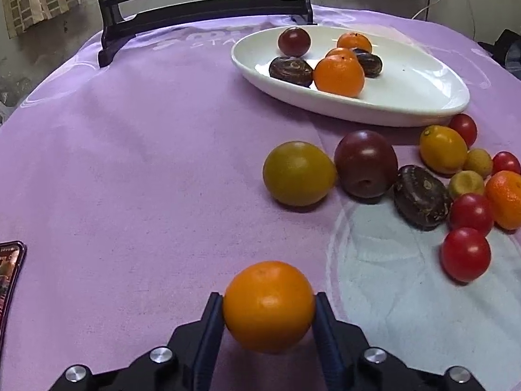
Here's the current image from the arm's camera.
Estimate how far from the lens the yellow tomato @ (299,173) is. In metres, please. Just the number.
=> 0.153
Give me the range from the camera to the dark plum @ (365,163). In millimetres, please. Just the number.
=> 156
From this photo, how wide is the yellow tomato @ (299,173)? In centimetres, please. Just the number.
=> 4.0
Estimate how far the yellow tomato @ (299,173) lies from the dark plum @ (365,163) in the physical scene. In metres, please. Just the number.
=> 0.040
